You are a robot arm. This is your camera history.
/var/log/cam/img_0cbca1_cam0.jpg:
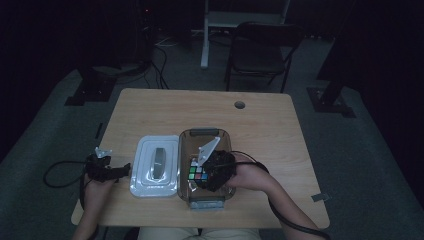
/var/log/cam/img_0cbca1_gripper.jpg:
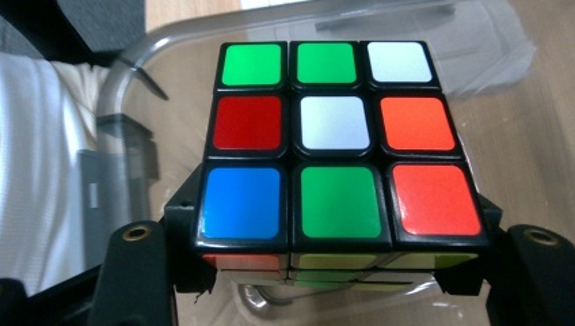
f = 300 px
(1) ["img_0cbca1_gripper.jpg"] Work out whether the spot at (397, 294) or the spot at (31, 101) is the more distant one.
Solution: the spot at (31, 101)
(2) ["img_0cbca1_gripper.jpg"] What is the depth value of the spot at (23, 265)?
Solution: 22.6 centimetres
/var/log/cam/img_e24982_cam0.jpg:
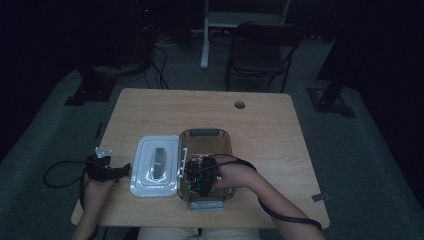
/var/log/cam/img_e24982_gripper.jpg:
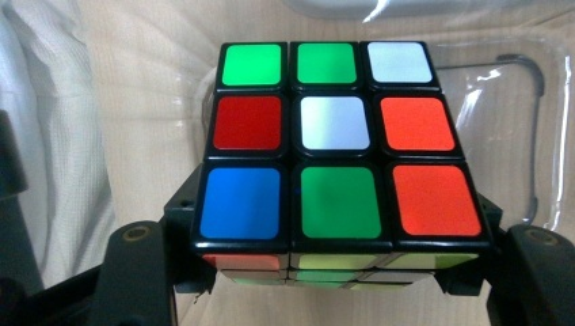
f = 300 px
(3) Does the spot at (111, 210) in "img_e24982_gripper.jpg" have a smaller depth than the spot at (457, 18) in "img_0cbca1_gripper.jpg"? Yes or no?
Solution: yes
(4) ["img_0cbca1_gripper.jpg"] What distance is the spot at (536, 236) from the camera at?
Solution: 6.4 centimetres
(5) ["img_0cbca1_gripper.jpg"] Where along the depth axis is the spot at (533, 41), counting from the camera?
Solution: 26.7 centimetres
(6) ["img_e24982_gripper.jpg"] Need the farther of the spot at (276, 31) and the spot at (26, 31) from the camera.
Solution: the spot at (26, 31)
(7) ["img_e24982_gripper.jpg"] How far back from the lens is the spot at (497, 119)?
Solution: 16.2 centimetres
